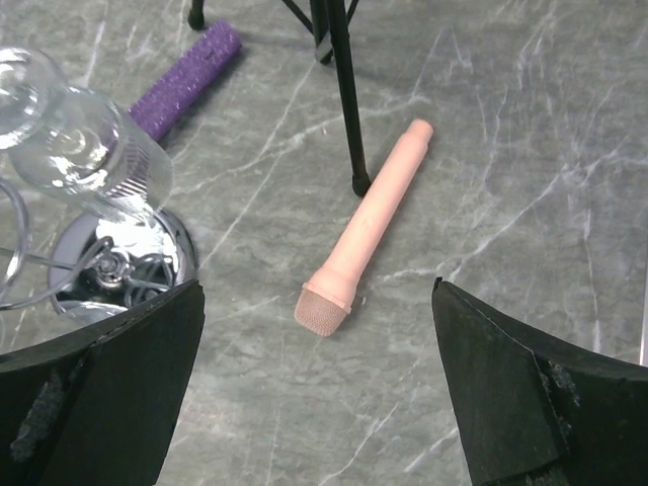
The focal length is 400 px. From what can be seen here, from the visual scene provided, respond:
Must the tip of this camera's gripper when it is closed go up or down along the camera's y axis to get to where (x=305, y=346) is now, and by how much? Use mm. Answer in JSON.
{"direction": "down", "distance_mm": 84}

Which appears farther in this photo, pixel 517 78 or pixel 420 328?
pixel 517 78

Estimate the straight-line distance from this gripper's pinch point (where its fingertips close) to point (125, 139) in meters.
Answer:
0.164

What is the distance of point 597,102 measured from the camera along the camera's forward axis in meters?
0.424

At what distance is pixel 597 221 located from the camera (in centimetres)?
39.6

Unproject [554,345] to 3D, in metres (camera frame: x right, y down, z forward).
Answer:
(0.049, 0.023, 0.086)

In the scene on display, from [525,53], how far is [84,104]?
439 millimetres

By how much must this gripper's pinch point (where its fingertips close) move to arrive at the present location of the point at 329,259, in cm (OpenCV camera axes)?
(0.4, -0.1, 21.8)

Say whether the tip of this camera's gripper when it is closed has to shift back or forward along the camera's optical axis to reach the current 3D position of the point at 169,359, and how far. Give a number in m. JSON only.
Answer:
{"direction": "back", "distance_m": 0.031}

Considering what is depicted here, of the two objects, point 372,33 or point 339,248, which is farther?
point 372,33

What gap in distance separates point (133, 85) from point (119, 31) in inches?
3.08

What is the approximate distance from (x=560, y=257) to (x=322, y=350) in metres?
0.251

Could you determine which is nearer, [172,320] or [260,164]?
[172,320]

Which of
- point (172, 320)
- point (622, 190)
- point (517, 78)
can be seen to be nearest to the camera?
point (172, 320)

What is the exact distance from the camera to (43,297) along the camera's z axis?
0.407m

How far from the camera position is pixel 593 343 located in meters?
0.371

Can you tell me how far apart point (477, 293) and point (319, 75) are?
0.954 ft

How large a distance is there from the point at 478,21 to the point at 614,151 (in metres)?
0.207

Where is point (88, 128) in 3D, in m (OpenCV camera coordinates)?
(-0.138, -0.064, 0.224)

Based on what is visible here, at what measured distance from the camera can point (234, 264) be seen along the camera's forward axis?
0.406 m

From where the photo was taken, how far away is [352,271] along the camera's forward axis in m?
0.361

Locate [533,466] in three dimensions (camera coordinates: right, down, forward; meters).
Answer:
(0.039, 0.044, 0.076)

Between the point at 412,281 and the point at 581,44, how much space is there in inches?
13.06

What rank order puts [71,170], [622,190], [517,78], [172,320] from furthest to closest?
[517,78] → [622,190] → [71,170] → [172,320]

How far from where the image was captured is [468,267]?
1.289ft

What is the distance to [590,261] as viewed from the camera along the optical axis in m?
0.388

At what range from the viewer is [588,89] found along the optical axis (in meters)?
0.428
